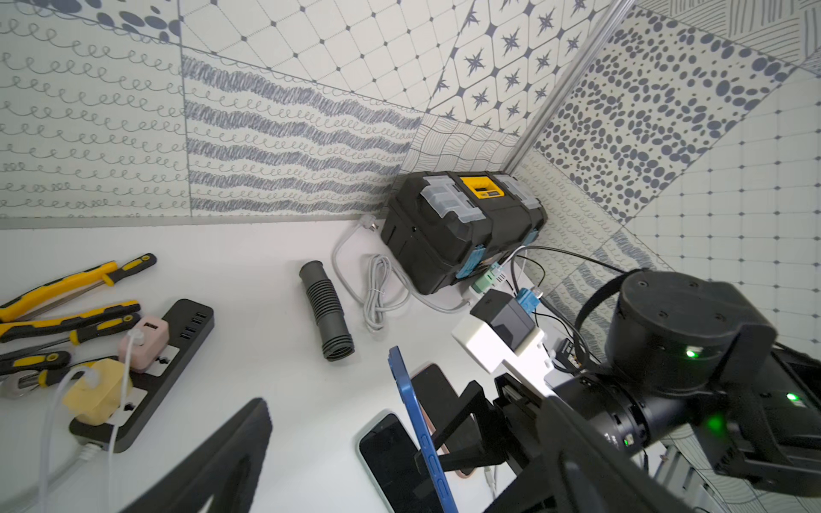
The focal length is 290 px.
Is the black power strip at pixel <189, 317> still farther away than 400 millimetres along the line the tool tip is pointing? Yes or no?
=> no
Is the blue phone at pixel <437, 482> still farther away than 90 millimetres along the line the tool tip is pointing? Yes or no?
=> no
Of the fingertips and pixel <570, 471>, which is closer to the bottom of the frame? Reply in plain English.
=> Pixel <570, 471> is nearer the bottom of the frame than the fingertips.
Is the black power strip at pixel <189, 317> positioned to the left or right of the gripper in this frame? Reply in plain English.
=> Horizontally, the black power strip at pixel <189, 317> is offset from the gripper to the left.
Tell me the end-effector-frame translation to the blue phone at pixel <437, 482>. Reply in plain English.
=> Using the gripper's own axes, the move from the fingertips to the blue phone at pixel <437, 482> is 0.8 inches to the right, 4.9 inches down and 1.6 inches forward.
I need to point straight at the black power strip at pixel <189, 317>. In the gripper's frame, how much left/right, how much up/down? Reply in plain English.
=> The in-plane displacement from the gripper axis to the black power strip at pixel <189, 317> amounts to 11.3 inches to the left and 6.3 inches down.
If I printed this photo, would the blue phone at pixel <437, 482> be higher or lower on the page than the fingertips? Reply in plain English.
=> The blue phone at pixel <437, 482> is lower in the photo.
